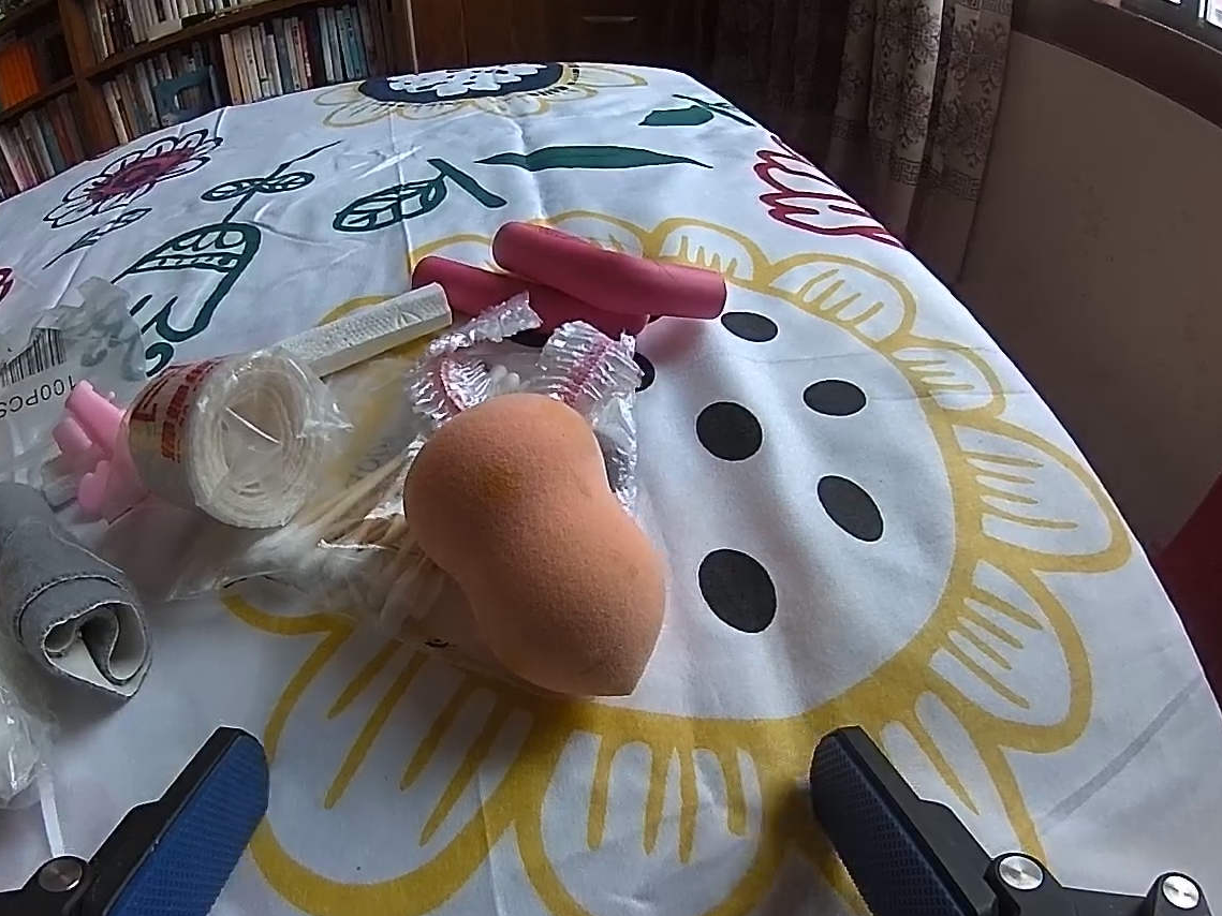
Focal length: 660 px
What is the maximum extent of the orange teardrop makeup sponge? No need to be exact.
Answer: 5 cm.
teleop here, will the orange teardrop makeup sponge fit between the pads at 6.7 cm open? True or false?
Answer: True.
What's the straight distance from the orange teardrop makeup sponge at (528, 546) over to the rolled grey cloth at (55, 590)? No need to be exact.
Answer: 10 cm.
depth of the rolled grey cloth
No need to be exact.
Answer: 11 cm.
